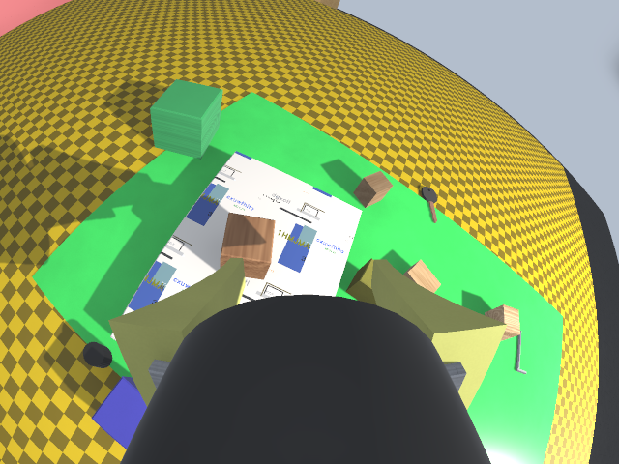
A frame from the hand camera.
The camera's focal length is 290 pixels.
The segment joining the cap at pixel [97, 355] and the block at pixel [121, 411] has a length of 4.7 cm.
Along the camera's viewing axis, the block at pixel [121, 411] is 12.6 cm out.
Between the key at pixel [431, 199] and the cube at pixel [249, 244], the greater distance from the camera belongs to the key.
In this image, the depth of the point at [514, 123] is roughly 66.9 cm.
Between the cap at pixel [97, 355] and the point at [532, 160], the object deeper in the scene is the point at [532, 160].
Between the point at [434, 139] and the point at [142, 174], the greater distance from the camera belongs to the point at [434, 139].
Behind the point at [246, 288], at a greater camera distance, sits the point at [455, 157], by 22.3 cm.
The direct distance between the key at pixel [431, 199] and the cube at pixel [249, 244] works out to 25.6 cm.
